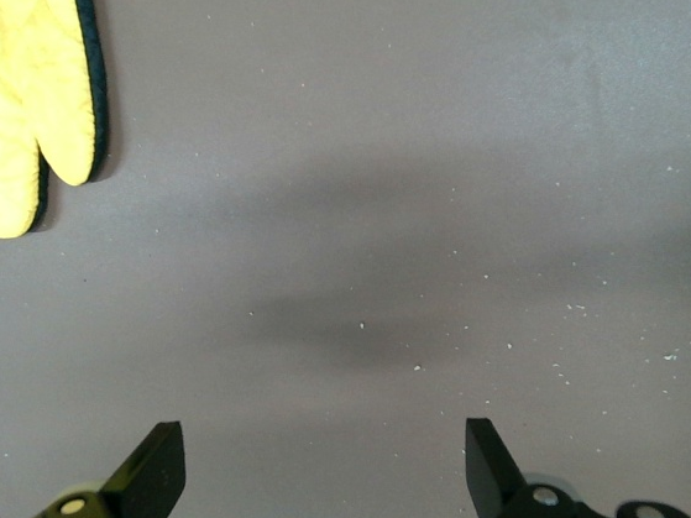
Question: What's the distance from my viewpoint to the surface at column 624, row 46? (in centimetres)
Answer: 23.2

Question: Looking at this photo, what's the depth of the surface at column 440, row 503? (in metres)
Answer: 0.319

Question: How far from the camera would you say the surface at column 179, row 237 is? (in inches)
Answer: 12.8

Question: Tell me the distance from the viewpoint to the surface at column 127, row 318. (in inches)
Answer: 13.9

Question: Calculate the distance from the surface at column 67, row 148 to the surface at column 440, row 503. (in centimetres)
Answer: 34.4

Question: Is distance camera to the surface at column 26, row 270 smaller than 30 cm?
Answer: nope

